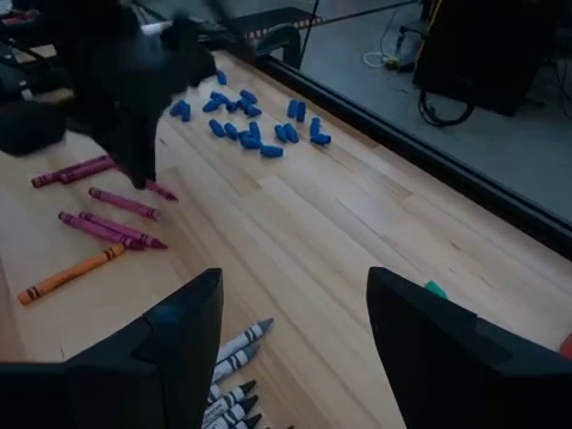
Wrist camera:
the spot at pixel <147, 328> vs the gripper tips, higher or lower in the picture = lower
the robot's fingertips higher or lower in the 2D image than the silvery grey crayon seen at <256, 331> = higher
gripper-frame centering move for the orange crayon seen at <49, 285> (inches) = left 6.7 and down 3.8
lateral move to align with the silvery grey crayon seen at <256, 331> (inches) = left 0.5
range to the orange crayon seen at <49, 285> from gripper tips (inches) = 9.9
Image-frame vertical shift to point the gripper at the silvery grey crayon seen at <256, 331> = down
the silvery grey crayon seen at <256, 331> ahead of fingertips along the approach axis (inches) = 4.9
